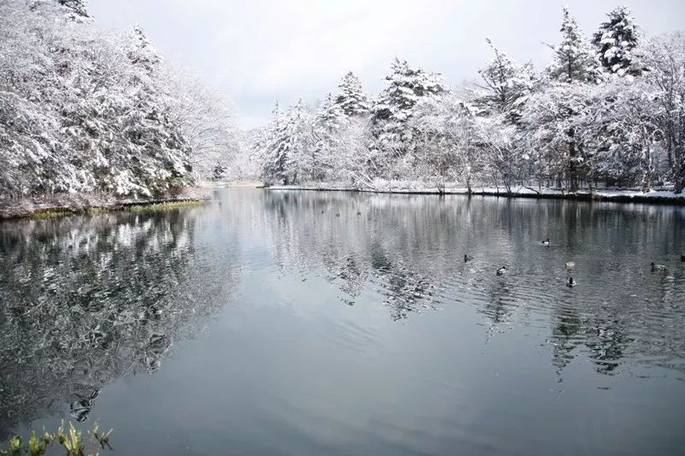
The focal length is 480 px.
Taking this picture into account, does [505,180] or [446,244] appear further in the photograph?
[505,180]

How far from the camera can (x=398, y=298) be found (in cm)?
1262

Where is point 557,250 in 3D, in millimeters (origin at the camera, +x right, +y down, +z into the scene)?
(8150, 864, 18032)

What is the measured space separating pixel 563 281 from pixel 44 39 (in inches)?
1395

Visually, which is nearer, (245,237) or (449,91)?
(245,237)

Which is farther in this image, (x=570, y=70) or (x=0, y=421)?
(x=570, y=70)

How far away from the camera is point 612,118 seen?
38552mm

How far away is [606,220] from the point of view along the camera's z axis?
26.6 metres

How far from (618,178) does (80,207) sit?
4657cm

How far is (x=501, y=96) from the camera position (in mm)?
61857

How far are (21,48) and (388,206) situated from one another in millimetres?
27952

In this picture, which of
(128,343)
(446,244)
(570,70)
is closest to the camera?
(128,343)

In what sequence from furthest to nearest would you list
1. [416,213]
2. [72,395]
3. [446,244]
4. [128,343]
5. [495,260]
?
[416,213], [446,244], [495,260], [128,343], [72,395]

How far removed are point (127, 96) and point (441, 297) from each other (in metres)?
34.9

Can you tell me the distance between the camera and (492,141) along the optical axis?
51.2m

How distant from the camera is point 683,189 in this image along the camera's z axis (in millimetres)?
35089

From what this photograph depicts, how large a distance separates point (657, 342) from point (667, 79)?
33.5m

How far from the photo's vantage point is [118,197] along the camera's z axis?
132ft

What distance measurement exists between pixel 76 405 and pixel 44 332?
3865 mm

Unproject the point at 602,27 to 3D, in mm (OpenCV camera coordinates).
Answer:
(30190, -23205, 55069)

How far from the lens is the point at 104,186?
37.5 m

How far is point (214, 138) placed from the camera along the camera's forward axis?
5465 centimetres

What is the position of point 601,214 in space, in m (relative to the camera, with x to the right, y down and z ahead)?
(16.23, -0.84, 29.81)
